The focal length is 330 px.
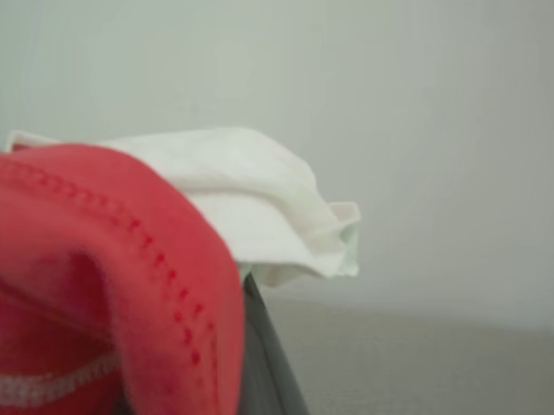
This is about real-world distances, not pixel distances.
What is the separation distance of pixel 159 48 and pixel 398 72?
37.9 centimetres

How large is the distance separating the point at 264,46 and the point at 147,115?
8.39 inches

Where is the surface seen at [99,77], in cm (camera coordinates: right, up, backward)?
(-28.0, 20.8, -48.3)

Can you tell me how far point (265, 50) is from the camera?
51.8 cm

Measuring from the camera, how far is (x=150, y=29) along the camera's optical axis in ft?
1.566

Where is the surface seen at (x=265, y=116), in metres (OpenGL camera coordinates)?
(-0.021, 0.151, -0.548)

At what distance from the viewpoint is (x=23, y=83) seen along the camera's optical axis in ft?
1.513

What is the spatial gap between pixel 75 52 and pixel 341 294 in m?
0.625

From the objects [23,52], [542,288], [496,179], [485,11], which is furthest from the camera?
[542,288]

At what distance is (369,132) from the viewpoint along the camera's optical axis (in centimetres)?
58.7

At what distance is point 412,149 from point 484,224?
0.718ft

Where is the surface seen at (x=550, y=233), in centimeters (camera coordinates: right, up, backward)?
(52.7, -5.1, -71.1)

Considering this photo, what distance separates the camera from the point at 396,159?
61.0cm

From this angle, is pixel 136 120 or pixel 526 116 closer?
pixel 136 120

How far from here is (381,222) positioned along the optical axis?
2.109 feet

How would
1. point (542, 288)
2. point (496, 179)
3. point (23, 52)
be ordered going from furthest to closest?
point (542, 288)
point (496, 179)
point (23, 52)

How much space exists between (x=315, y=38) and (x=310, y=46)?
0.042 feet

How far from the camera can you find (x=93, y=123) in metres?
0.499

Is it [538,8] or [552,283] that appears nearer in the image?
[538,8]

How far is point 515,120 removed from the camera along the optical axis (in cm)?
62.5

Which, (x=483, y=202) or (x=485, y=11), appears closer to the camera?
(x=485, y=11)

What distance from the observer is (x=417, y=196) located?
0.638 meters

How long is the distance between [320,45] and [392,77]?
0.128m
